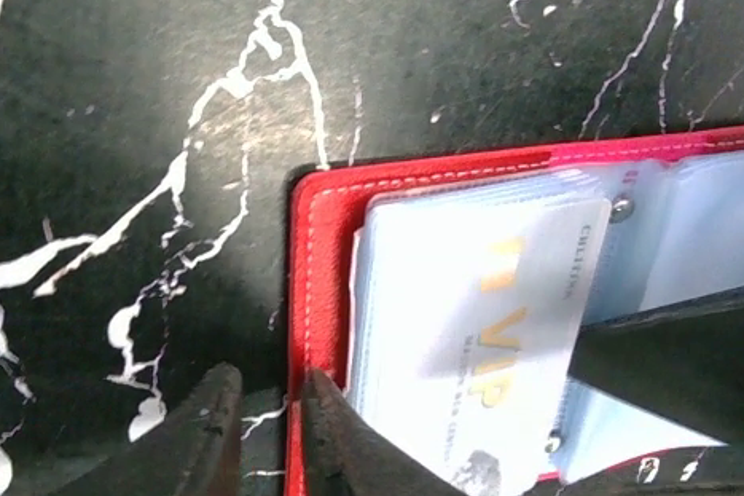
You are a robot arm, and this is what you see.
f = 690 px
the whitish credit card at (477, 319) side relative to gripper (left/right) - right
the whitish credit card at (477, 319) depth from viewpoint - 15.0 centimetres
